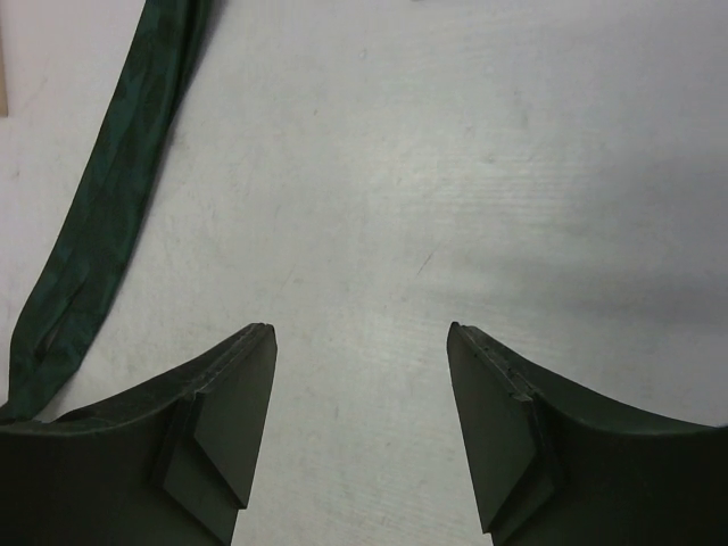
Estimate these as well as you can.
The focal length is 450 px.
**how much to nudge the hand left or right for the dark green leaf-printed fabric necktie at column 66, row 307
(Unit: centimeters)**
24.1 cm to the left

